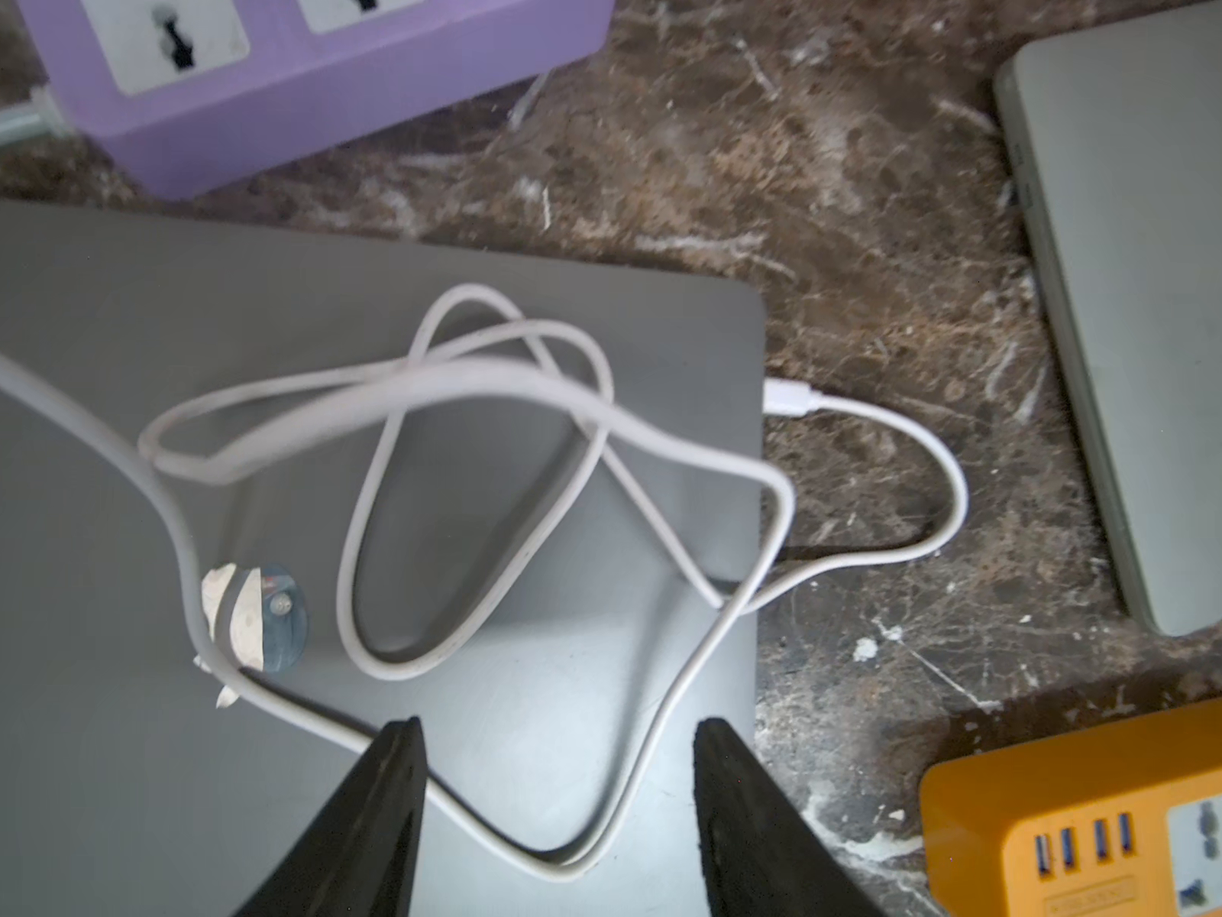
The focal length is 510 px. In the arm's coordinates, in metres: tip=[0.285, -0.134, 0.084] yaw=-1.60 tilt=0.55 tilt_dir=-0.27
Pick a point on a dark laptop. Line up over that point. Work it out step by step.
Dark laptop: at (26, 516)
Where the gripper would land: (523, 649)
Offset right in the picture ~ -0.134 m
Offset up in the picture ~ 0.039 m
Picture right, in the arm's axes = (cos(yaw), sin(yaw)) = (cos(-1.60), sin(-1.60)) = (-0.029, -1.000)
Picture up, in the arm's axes = (-sin(yaw), cos(yaw)) = (1.000, -0.029)
Move = offset right * picture right + offset up * picture up = -0.134 * (-0.029, -1.000) + 0.039 * (1.000, -0.029) = (0.043, 0.133) m
New position = tip + move = (0.285, -0.134) + (0.043, 0.133) = (0.328, -0.001) m
Distance to move = sqrt(0.043**2 + 0.133**2) = 0.140 m
Lined up to begin with (within 0.02 m)? 0.140 >= 0.02, so no
